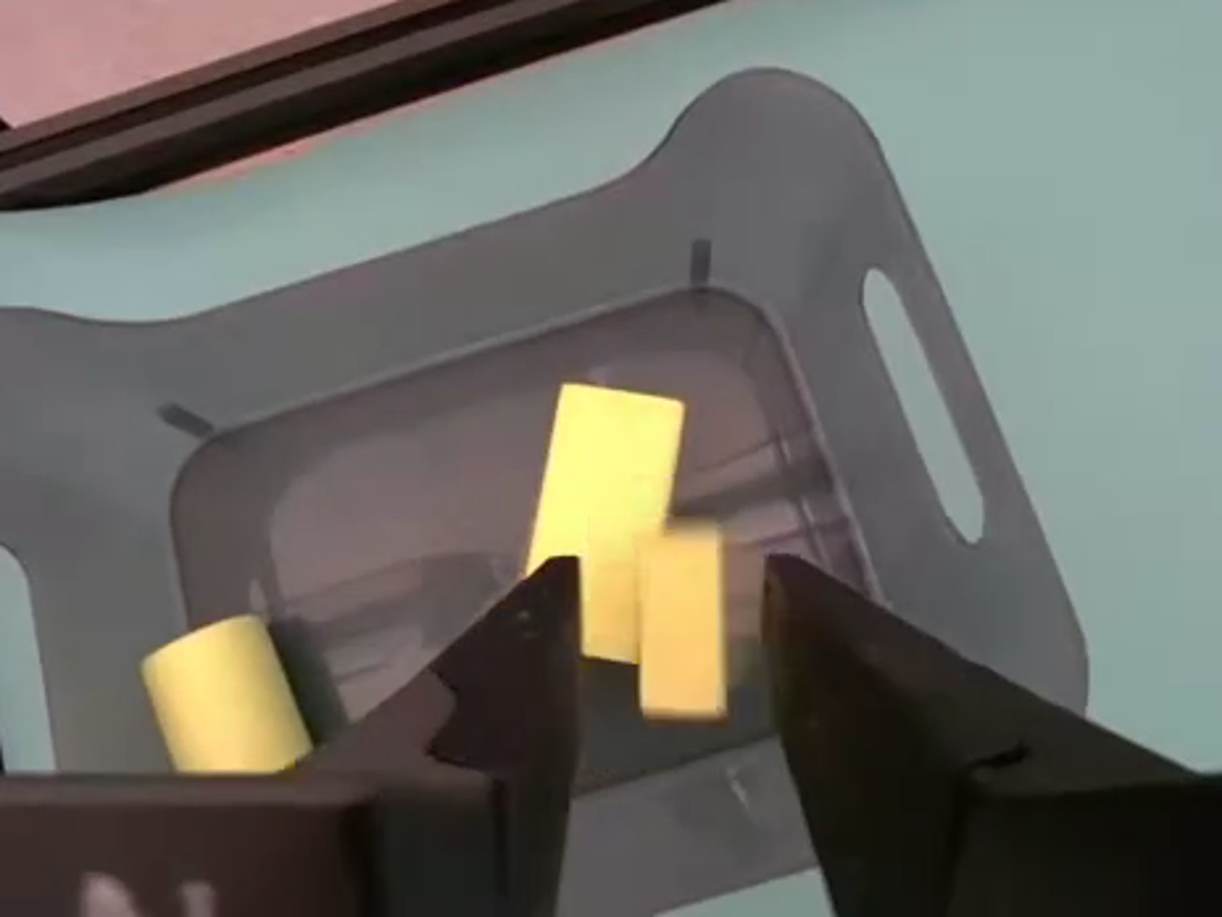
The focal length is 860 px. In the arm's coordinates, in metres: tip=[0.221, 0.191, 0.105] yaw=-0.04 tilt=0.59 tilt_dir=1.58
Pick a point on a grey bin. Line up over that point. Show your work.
Grey bin: pixel (907, 417)
Going straight down, the gripper lands at: (653, 630)
Gap right in the image: about 0.069 m
Gap up in the image: about 0.055 m
Image right, in the arm's axes = (cos(yaw), sin(yaw)) = (cos(-0.04), sin(-0.04)) = (0.999, -0.040)
Image up, in the arm's axes = (-sin(yaw), cos(yaw)) = (0.040, 0.999)
Move = gap right * image right + gap up * image up = 0.069 * (0.999, -0.040) + 0.055 * (0.040, 0.999) = (0.071, 0.052) m
Target = tip + move = (0.221, 0.191) + (0.071, 0.052) = (0.292, 0.243) m
Distance to move = sqrt(0.071^2 + 0.052^2) = 0.088 m
Lined up to begin with (within 0.02 m)? 0.088 >= 0.02, so no
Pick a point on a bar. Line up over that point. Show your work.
Bar: pixel (607, 509)
Going straight down, the gripper lands at: (653, 630)
Gap right in the image: about -0.011 m
Gap up in the image: about 0.027 m
Image right, in the arm's axes = (cos(yaw), sin(yaw)) = (cos(-0.04), sin(-0.04)) = (0.999, -0.040)
Image up, in the arm's axes = (-sin(yaw), cos(yaw)) = (0.040, 0.999)
Move = gap right * image right + gap up * image up = -0.011 * (0.999, -0.040) + 0.027 * (0.040, 0.999) = (-0.010, 0.027) m
Target = tip + move = (0.221, 0.191) + (-0.010, 0.027) = (0.211, 0.218) m
Distance to move = sqrt((-0.010)^2 + 0.027^2) = 0.029 m
Lined up to begin with (within 0.02 m)? 0.029 >= 0.02, so no
